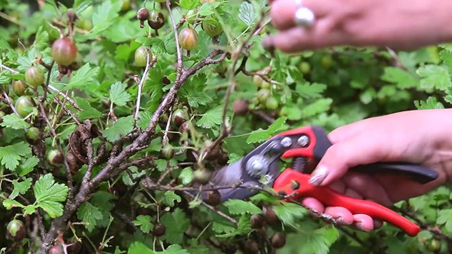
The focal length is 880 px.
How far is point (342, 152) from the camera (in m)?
0.782
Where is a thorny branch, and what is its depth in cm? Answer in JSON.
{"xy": [233, 85], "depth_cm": 67.4}
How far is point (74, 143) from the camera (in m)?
0.771
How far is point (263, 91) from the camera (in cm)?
94.9
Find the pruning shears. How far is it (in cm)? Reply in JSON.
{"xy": [298, 174], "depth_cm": 79.0}
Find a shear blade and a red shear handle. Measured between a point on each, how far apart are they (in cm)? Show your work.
Shear blade: pixel (233, 182), depth ≈ 79.3 cm
Red shear handle: pixel (340, 200), depth ≈ 80.3 cm
Offset across the image ≈ 9.9 cm
Depth offset = 80.3 − 79.3 = 1.0 cm
Distance = √(offset across the image² + depth offset²) = √(9.9² + 1.0²) = 10.0 cm
